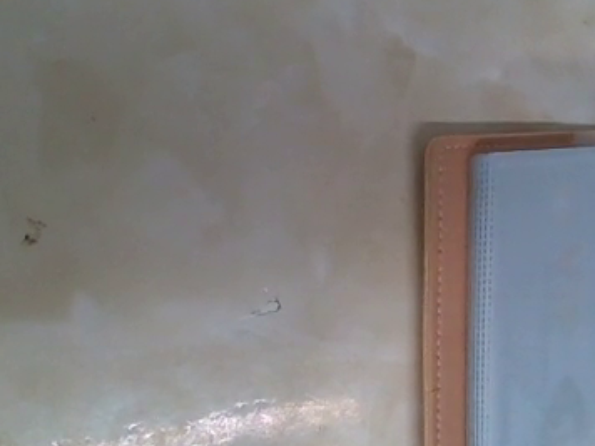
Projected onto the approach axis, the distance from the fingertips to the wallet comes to 4 inches.
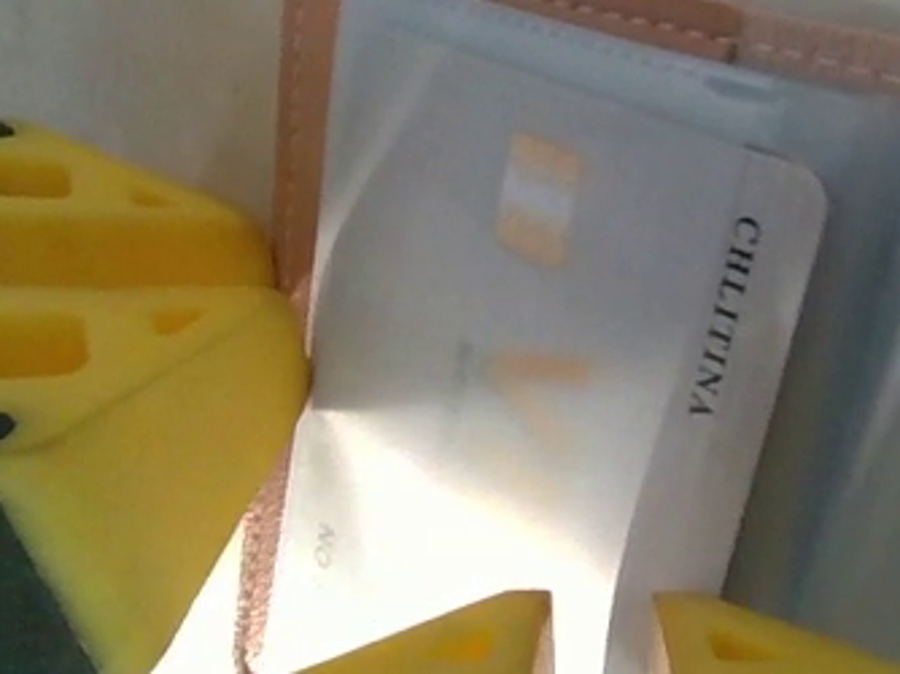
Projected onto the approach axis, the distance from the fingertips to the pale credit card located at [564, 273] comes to 1 inch.
